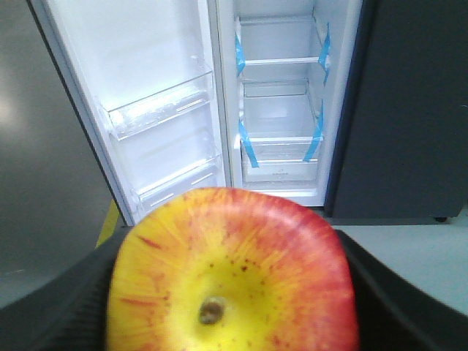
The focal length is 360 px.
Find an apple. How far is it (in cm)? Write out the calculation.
Pixel: (229, 270)
Edge pixels: (114, 269), (348, 269)
Apparent span = 348 - 114 = 234 px
Real span: about 5.9 cm
Depth = focal length * real span / apparent span = 360 * 5.9 / 234 = 9.1 cm
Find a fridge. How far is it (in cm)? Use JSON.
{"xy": [194, 93], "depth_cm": 93.0}
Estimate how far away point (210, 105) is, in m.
1.000
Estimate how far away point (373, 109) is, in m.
1.054
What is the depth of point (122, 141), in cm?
91.2
